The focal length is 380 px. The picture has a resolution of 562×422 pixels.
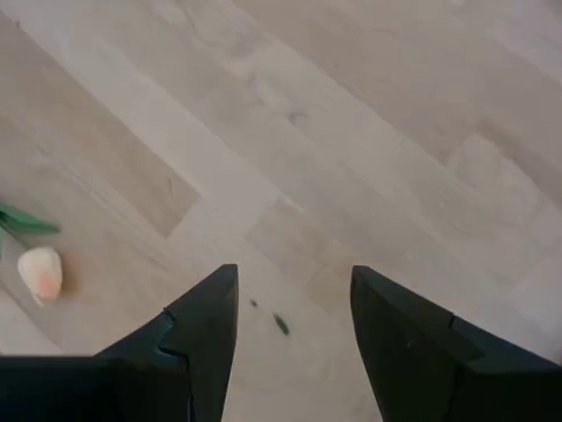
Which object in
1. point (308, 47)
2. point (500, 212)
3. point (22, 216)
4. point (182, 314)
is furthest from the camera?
point (22, 216)

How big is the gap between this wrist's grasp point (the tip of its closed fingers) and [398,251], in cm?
19.7

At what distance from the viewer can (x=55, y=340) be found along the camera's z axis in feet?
1.066

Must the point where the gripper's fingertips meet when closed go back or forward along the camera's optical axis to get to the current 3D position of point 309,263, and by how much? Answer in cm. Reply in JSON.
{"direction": "forward", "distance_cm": 18.8}

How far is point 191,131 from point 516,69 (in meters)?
0.254

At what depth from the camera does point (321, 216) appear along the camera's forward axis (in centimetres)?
29.8

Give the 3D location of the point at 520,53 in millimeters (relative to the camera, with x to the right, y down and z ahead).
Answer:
(175, -115, 285)

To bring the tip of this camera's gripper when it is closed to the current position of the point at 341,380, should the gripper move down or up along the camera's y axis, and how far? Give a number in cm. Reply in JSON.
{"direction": "down", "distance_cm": 10.9}

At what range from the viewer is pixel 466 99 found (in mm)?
288

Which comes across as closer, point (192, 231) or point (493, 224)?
point (493, 224)

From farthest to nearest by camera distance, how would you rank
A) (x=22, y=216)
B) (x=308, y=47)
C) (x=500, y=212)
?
(x=22, y=216) > (x=308, y=47) > (x=500, y=212)

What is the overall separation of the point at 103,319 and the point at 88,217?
91 mm

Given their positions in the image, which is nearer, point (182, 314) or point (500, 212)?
point (182, 314)

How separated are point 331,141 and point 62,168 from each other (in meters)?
0.243

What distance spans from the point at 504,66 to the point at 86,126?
1.137 feet

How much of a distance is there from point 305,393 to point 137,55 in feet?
1.044

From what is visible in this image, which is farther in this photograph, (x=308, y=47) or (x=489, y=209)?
(x=308, y=47)

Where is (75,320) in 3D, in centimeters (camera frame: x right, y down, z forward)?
(-18.3, 9.7, 32.3)

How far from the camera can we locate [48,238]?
0.332m

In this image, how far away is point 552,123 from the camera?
278mm

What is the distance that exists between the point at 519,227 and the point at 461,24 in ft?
0.518

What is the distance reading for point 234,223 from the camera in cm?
30.8

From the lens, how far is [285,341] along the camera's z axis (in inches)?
11.64

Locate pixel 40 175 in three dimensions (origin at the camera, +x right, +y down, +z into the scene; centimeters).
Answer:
(-22.4, -3.3, 33.8)

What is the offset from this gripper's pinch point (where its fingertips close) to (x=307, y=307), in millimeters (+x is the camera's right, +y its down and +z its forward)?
(15, 56, 186)

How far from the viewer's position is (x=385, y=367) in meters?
0.084

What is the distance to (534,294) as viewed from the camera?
273 millimetres
